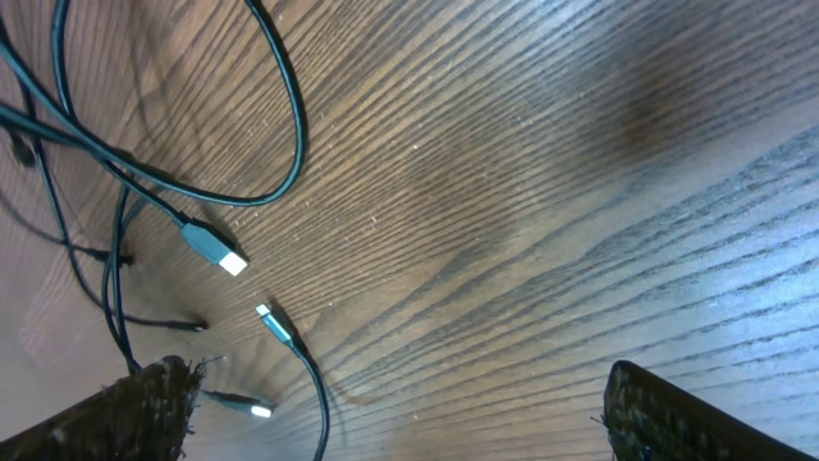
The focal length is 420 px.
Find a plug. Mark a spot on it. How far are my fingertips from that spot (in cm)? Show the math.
Where the fingertips would meet: at (405, 380), depth ≈ 9.5 cm
Plug: at (206, 238), depth ≈ 24.7 cm
Forward = object depth − fingertip depth = 24.7 − 9.5 = 15.2 cm
Right of the fingertips ≈ -11.9 cm
Down from the fingertips ≈ -2.8 cm
Distance = √(forward² + right² + down²) = √(15.2² + (-11.9)² + (-2.8)²) = 19.5 cm
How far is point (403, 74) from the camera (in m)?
0.154
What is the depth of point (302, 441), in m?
0.328
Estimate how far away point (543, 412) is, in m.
0.194
